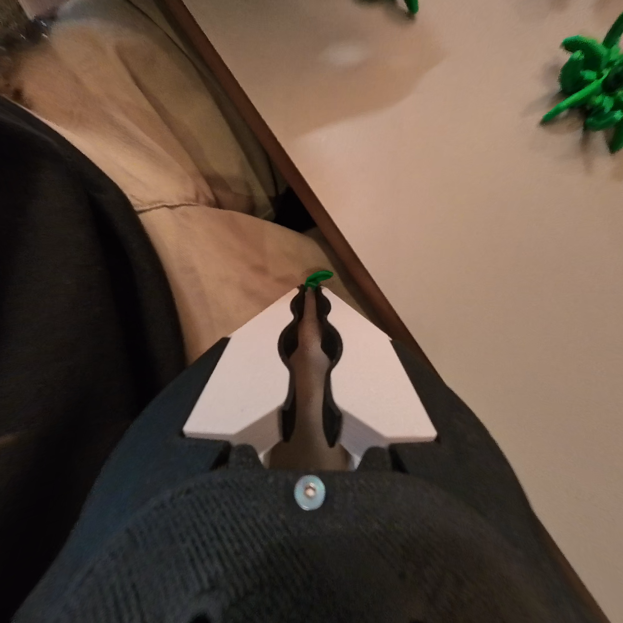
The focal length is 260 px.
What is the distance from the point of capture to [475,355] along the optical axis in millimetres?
104

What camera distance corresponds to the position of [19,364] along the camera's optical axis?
2.71 inches

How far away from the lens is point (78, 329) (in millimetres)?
79

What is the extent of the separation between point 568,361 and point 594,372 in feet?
0.033

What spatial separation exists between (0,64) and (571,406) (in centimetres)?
34.3

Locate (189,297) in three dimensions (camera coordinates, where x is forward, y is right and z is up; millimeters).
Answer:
(137, -64, 7)

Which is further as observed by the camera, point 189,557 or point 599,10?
point 599,10

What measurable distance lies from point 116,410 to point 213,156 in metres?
0.177

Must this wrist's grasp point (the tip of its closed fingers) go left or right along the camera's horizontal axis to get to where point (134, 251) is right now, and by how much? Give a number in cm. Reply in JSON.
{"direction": "left", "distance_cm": 7.2}

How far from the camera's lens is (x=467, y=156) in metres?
0.106

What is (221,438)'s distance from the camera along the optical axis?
63 mm

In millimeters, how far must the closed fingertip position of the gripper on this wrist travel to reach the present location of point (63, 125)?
175

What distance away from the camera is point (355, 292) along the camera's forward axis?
13.0cm

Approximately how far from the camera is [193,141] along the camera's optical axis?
180 mm

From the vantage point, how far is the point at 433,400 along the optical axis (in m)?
0.072

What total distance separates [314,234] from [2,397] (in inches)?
5.50

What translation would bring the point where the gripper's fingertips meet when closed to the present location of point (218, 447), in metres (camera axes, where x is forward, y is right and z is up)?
(-0.092, -0.022, -0.046)

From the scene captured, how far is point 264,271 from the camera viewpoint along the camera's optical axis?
149 mm

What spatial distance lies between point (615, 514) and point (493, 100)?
167mm

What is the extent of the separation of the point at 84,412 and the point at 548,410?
0.530 feet

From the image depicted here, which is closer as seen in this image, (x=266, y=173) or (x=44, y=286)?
(x=44, y=286)

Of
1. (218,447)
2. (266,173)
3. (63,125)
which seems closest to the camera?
(218,447)

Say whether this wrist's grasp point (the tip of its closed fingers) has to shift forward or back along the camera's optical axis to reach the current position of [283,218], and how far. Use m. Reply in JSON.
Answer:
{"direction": "forward", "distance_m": 0.095}

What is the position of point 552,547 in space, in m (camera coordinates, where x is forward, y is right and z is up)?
(0.100, 0.093, -0.091)

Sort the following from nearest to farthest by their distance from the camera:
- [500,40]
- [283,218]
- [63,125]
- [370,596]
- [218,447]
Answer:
[370,596] < [218,447] < [500,40] < [63,125] < [283,218]

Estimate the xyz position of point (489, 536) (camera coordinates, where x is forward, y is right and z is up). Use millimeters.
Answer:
(45, 30, -38)

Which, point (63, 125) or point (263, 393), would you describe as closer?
point (263, 393)
